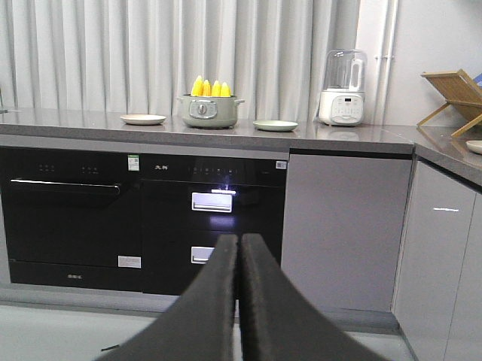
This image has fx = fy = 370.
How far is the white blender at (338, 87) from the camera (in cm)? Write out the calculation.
Actual size ~ 22.8 cm
Edge pixels: (322, 87), (365, 88)
Apparent size = sqrt((365 - 322)**2 + (88 - 87)**2) = 43 px
Distance from the camera = focal length * actual size / apparent size = 370 * 22.8 / 43 = 196.2 cm
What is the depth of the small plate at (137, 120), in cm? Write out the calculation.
Actual size ~ 19.5 cm
Edge pixels: (122, 120), (165, 120)
Apparent size = 165 - 122 = 43 px
Distance from the camera = focal length * actual size / apparent size = 370 * 19.5 / 43 = 167.8 cm
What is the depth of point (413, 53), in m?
1.908
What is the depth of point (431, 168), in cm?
127.1
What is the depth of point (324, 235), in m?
1.529
